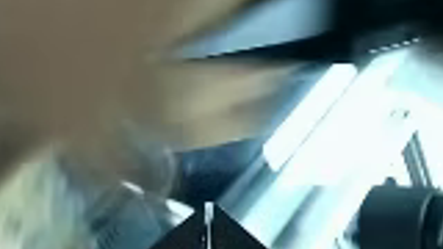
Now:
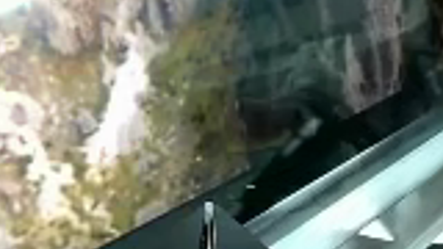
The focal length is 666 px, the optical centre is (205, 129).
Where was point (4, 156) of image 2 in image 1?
out of view
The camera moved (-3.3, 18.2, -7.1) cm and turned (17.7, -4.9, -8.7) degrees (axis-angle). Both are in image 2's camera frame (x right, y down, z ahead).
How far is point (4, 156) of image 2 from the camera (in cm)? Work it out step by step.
Match in image 1: out of view, so can't triangulate
Depth by eye: about 43.7 cm
